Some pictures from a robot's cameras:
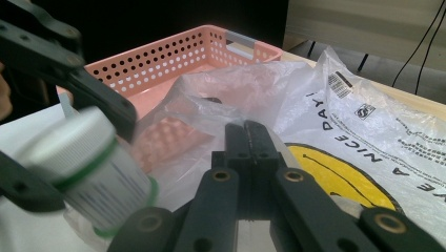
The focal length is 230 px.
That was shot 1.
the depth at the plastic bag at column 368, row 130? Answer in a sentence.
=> Relative to the camera, the plastic bag at column 368, row 130 sits at a depth of 292 millimetres.
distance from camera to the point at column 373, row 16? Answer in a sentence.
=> From the viewpoint of this photo, the point at column 373, row 16 is 1217 millimetres away.
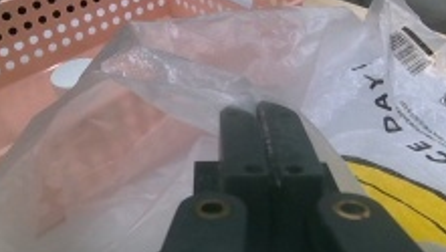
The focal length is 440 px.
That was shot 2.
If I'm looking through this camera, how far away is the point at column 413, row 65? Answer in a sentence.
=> By my estimate, the point at column 413, row 65 is 332 millimetres from the camera.
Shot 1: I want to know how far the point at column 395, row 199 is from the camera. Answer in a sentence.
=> The point at column 395, row 199 lies at roughly 228 millimetres from the camera.
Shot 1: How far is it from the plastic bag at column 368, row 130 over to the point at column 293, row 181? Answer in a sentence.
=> From the plastic bag at column 368, row 130 to the point at column 293, row 181 it is 280 millimetres.
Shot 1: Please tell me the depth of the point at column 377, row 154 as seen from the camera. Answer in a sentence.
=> In camera coordinates, the point at column 377, row 154 has a depth of 270 millimetres.
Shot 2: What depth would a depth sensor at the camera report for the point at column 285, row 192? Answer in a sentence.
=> The point at column 285, row 192 lies at roughly 79 millimetres from the camera.
